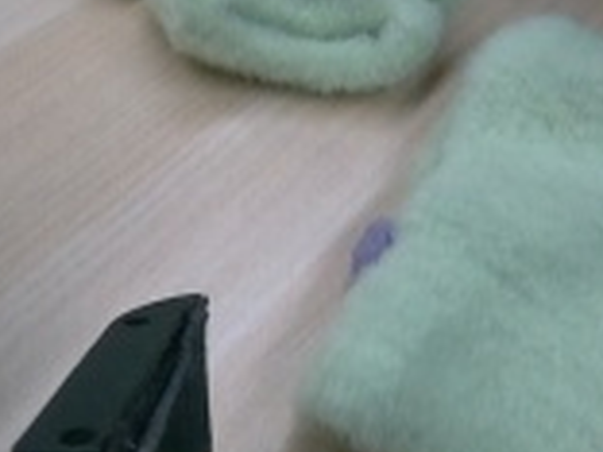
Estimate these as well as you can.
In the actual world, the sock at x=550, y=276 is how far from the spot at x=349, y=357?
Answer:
Approx. 4.1 cm
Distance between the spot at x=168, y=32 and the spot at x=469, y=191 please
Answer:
Approx. 7.0 cm
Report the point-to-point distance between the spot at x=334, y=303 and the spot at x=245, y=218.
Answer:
Approx. 2.5 cm
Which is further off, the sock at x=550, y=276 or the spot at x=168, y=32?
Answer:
The spot at x=168, y=32
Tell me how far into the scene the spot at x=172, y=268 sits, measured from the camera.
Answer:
Approx. 15.9 cm
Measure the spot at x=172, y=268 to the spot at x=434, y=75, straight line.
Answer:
Approx. 8.1 cm
